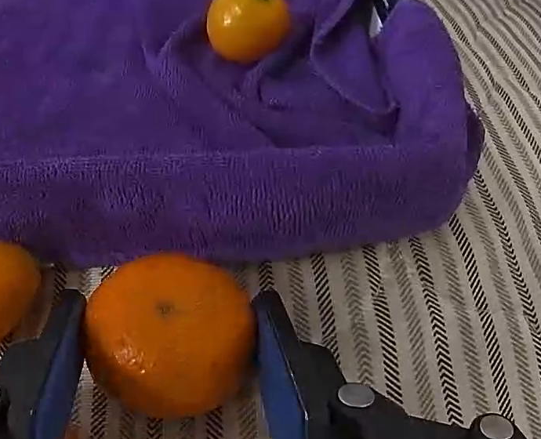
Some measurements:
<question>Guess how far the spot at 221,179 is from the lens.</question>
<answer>11.9 centimetres.</answer>
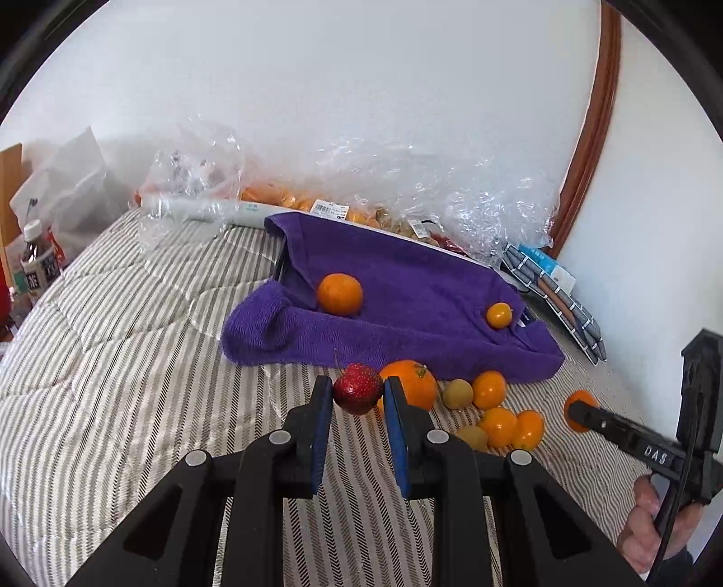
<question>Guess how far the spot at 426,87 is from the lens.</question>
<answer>39.4 centimetres.</answer>
